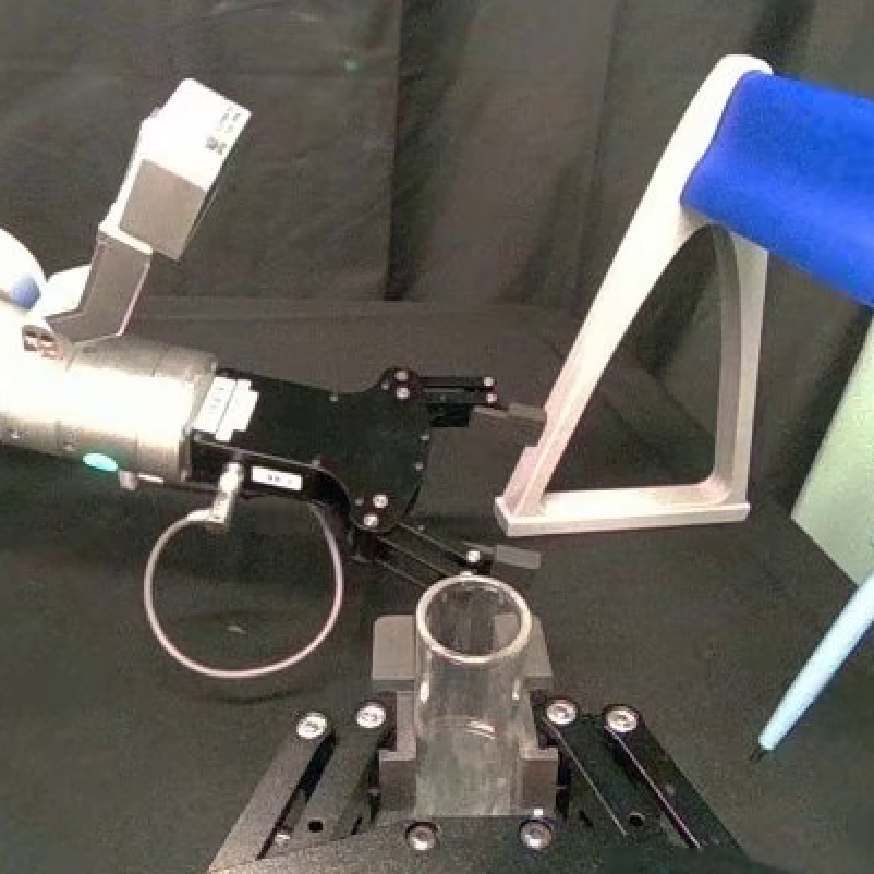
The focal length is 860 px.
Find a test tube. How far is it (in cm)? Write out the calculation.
Pixel: (469, 620)
Edges: (417, 695), (522, 695)
Span in the image = 522 - 417 = 105 px
True span ≈ 1.6 cm
Distance from the camera = focal length · true span / span in the image = 860 · 1.6 / 105 = 13.1 cm
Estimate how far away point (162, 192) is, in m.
0.259
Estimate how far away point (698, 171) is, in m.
0.426
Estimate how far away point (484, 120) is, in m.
0.770
